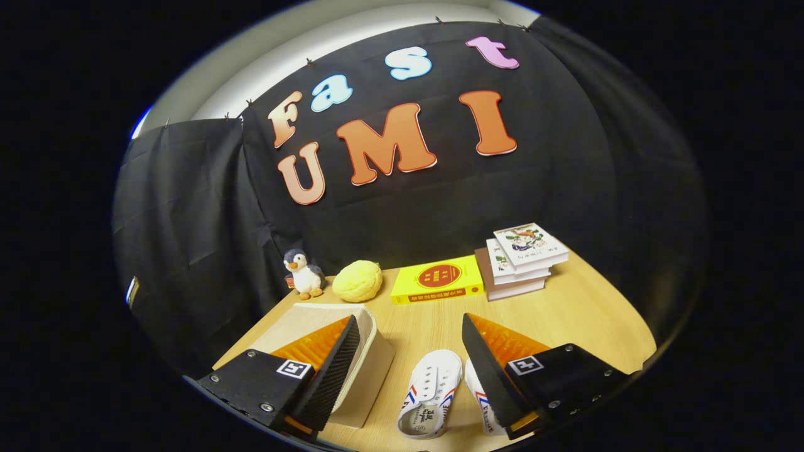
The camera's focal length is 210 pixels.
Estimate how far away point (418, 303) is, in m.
0.551
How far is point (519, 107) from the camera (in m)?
0.567
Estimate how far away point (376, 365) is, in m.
0.293
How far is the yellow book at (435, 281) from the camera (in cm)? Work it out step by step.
Physical span ≈ 25.9 cm
Edge pixels: (392, 289), (480, 273)
Span in the image = √((480 − 392)² + (289 − 273)²) = 89 px
Distance from the camera = focal length × physical span / span in the image = 210 × 25.9 / 89 = 61.1 cm
